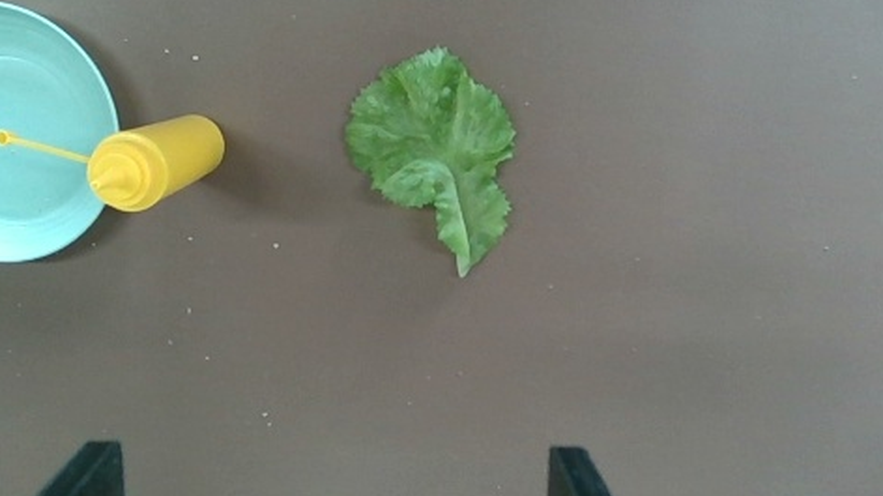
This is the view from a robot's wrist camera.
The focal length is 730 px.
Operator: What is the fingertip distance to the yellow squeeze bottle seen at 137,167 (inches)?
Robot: 11.6 inches
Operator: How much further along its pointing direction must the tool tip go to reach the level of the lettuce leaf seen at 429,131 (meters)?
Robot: 0.390 meters
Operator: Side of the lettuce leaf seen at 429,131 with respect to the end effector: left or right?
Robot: right
